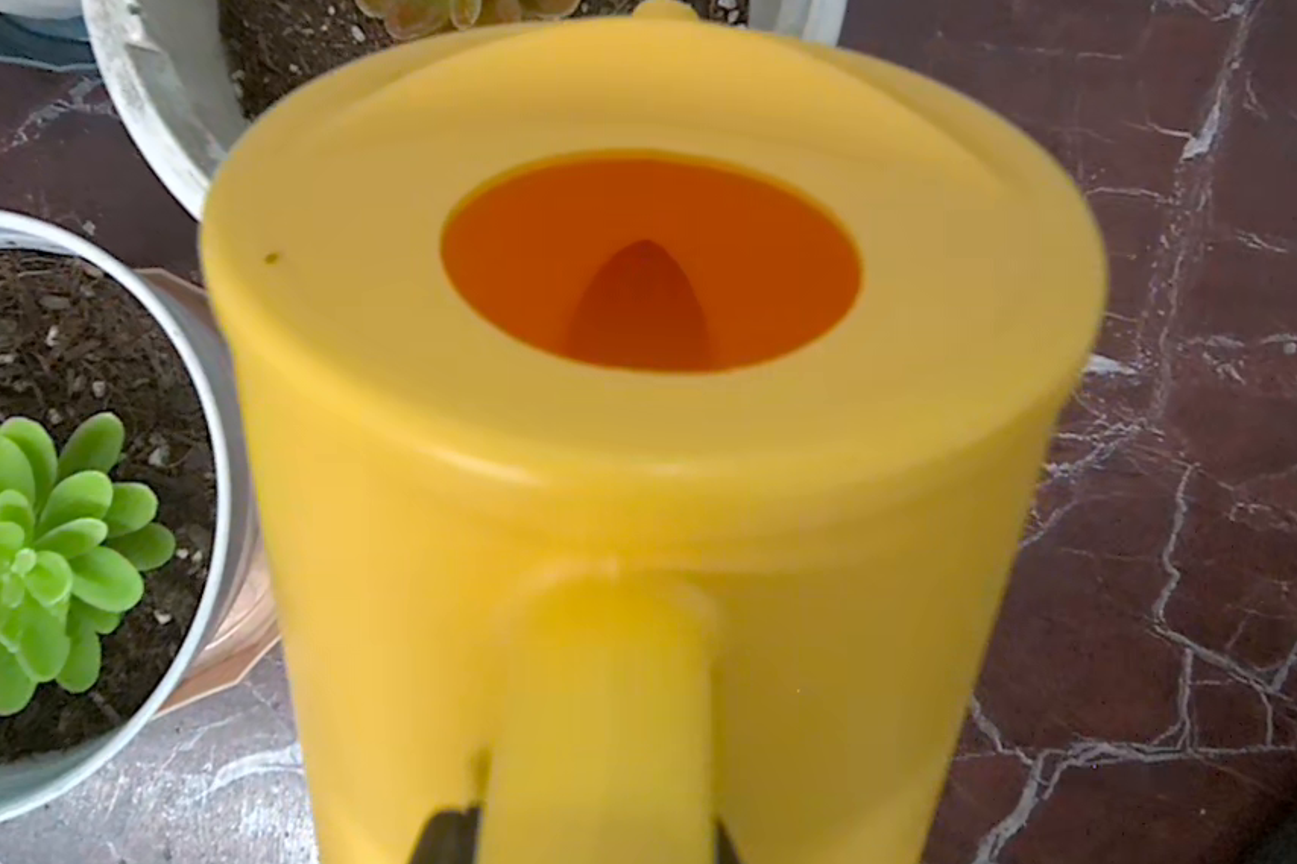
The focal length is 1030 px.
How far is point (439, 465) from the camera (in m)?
0.076
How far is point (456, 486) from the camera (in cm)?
7.6
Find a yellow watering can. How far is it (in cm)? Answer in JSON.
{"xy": [620, 518], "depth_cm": 7.5}
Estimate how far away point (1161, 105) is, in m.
0.371
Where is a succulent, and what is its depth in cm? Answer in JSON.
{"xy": [22, 550], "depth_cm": 23.4}
